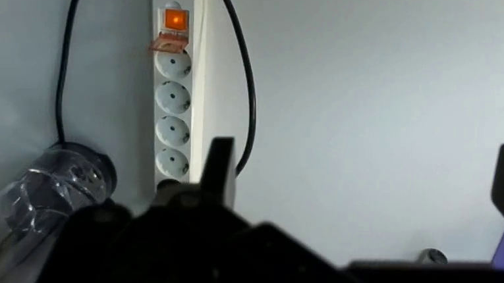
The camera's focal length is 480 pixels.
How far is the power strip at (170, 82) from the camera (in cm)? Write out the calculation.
Real size ≈ 5.2 cm
Edges: (153, 82), (202, 82)
Size in pixels = 202 - 153 = 49 px
Distance from the camera = focal length × real size / size in pixels = 480 × 5.2 / 49 = 50.9 cm
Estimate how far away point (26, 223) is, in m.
0.54
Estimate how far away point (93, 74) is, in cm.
57.7
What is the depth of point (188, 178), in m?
0.58
